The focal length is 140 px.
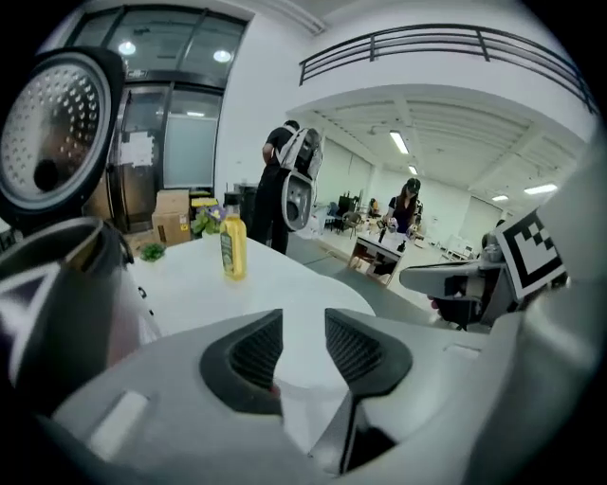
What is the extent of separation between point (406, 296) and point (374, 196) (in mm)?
5108

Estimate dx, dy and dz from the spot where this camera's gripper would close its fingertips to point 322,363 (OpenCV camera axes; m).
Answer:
(0.025, 0.139, 0.072)

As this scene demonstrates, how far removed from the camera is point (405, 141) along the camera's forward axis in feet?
8.590

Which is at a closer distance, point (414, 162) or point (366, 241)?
point (366, 241)

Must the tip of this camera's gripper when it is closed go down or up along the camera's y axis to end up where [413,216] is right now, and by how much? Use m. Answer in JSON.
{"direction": "up", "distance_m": 0.361}

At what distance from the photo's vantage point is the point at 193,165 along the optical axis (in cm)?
192.7

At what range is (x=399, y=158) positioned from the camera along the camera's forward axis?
3938 mm

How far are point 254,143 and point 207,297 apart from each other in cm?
271.3

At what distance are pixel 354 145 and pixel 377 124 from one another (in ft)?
4.916

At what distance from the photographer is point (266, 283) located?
1.092ft

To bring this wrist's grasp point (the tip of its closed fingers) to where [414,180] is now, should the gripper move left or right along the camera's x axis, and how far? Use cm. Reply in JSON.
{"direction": "right", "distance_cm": 133.0}

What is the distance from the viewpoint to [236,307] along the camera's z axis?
253 mm

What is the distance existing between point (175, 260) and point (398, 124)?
3680 millimetres

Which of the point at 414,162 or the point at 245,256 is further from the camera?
the point at 414,162

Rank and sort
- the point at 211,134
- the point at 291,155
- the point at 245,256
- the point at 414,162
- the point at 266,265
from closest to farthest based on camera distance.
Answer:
the point at 245,256
the point at 266,265
the point at 291,155
the point at 211,134
the point at 414,162

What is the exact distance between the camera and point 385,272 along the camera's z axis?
63.94 inches

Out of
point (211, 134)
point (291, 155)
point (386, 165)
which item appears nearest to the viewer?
point (291, 155)

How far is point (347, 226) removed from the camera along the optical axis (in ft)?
13.732

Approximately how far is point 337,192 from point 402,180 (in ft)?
9.298

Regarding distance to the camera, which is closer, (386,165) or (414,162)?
(414,162)

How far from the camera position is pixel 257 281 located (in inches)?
13.11

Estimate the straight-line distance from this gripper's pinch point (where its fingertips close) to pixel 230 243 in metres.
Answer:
0.238

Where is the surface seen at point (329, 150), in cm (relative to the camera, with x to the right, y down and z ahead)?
(73.1, -239.4, 337.5)

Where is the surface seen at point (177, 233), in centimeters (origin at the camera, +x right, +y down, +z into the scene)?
(-160.2, -9.0, 150.7)

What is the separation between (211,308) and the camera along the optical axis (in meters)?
0.236

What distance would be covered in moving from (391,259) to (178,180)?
3391 mm

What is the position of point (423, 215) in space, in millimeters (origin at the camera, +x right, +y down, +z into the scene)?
(4595, -947, 4414)
